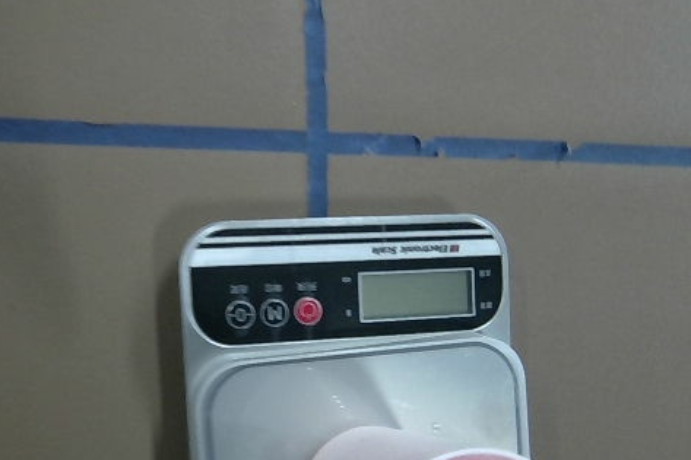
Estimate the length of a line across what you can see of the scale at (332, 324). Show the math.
True span: about 15.1 cm
Opposite edges: (190, 435), (527, 415)
Span in the image = sqrt((527 - 190)^2 + (435 - 415)^2) = 338 px
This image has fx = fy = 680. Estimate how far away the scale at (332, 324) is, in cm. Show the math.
Distance = focal length * true span / span in the image = 680 * 15.1 / 338 = 30.4 cm
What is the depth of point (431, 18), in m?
0.318
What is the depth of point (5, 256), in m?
0.281
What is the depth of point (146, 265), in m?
0.294
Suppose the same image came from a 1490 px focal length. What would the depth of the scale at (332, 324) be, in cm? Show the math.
Distance = focal length * true span / span in the image = 1490 * 15.1 / 338 = 66.6 cm
